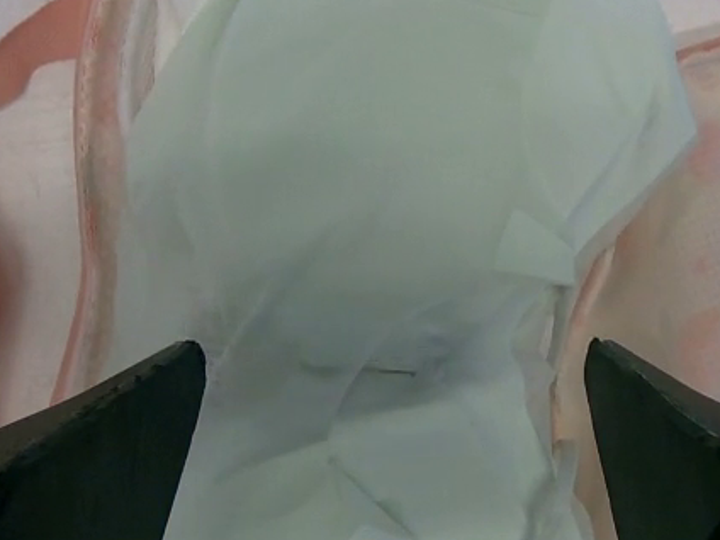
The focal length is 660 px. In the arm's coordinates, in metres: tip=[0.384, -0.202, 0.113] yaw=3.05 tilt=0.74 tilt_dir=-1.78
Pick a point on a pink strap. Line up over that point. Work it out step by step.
Pink strap: pixel (50, 36)
Spot straight below the gripper: (392, 305)
Gap right in the image ≈ -0.112 m
Gap up in the image ≈ 0.085 m
Image right, in the arm's axes = (cos(yaw), sin(yaw)) = (cos(3.05), sin(3.05)) = (-0.996, 0.091)
Image up, in the arm's axes = (-sin(yaw), cos(yaw)) = (-0.091, -0.996)
Move = gap right × image right + gap up × image up = -0.112 × (-0.996, 0.091) + 0.085 × (-0.091, -0.996) = (0.104, -0.095) m
Goal = tip + move = (0.384, -0.202) + (0.104, -0.095) = (0.488, -0.297) m
Distance to move = √(0.104² + (-0.095)²) = 0.141 m
Already lined up (within 0.02 m)? 0.141 ≥ 0.02, so no
